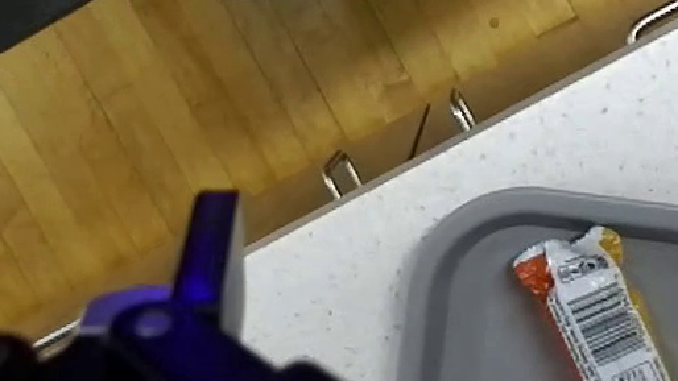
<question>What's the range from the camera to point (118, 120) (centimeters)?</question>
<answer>about 137.7cm</answer>
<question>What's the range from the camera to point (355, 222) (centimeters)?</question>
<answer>about 46.4cm</answer>
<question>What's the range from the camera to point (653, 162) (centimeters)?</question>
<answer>about 44.1cm</answer>
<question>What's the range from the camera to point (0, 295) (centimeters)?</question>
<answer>about 144.5cm</answer>
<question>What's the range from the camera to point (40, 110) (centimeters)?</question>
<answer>about 139.0cm</answer>
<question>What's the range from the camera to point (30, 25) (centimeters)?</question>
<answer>about 46.8cm</answer>
